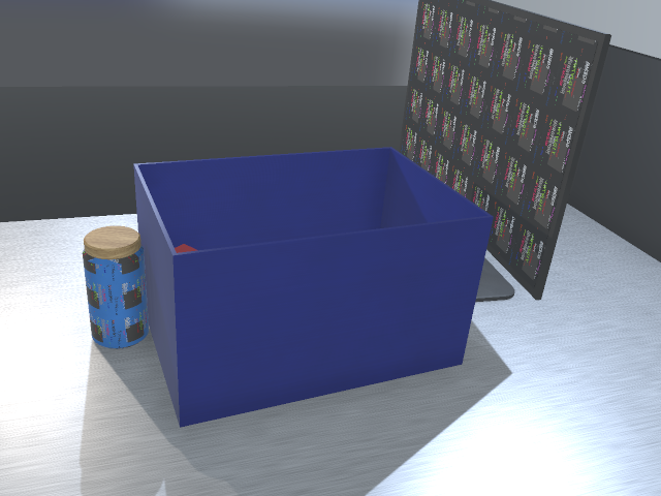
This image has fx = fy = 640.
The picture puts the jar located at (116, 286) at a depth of 79.1 cm.
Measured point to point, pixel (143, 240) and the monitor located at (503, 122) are 51.3 cm apart.
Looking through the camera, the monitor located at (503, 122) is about 88.5 cm away.
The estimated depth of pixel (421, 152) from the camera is 116.6 cm.
